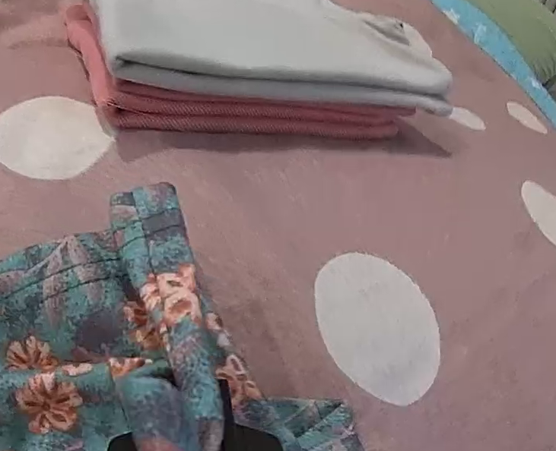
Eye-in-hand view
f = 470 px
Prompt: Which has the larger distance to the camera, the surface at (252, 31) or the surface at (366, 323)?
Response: surface at (252, 31)

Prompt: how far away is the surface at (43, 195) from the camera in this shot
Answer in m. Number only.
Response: 0.18

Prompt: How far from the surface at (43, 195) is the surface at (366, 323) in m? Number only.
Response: 0.14

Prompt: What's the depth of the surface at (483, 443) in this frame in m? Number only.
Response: 0.17

